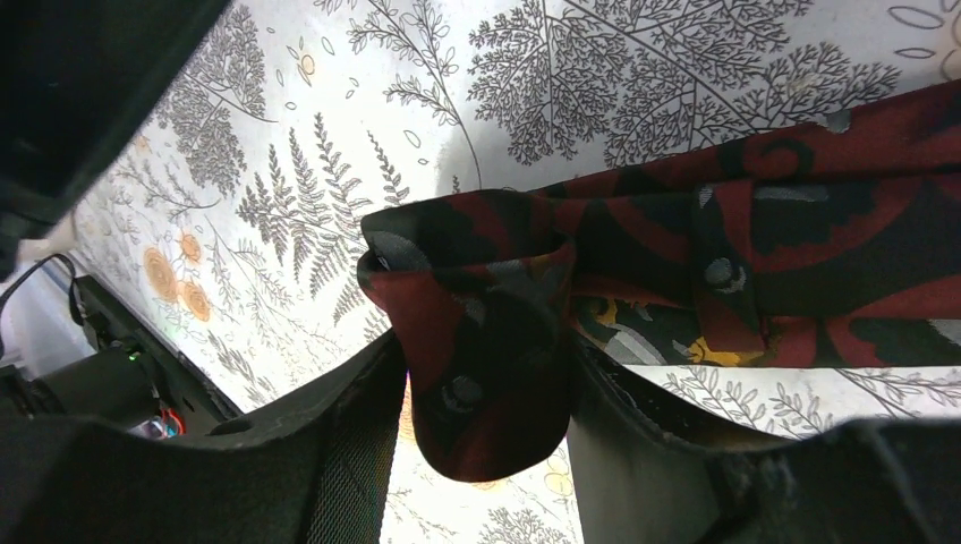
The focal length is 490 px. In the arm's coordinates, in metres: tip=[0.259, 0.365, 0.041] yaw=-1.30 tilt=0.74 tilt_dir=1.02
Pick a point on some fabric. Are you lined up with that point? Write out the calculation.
Fabric: at (772, 243)
Spot straight below the gripper: (482, 337)
Error right in the image ≈ 0.070 m
Error up in the image ≈ 0.037 m
Image right, in the arm's axes = (cos(yaw), sin(yaw)) = (cos(-1.30), sin(-1.30)) = (0.267, -0.964)
Image up, in the arm's axes = (-sin(yaw), cos(yaw)) = (0.964, 0.267)
Move = error right × image right + error up × image up = 0.070 × (0.267, -0.964) + 0.037 × (0.964, 0.267) = (0.054, -0.058) m
Target = tip + move = (0.259, 0.365) + (0.054, -0.058) = (0.313, 0.307) m
Length of the move = √(0.054² + (-0.058)²) = 0.079 m
Lined up (within 0.02 m)? 0.079 ≥ 0.02, so no
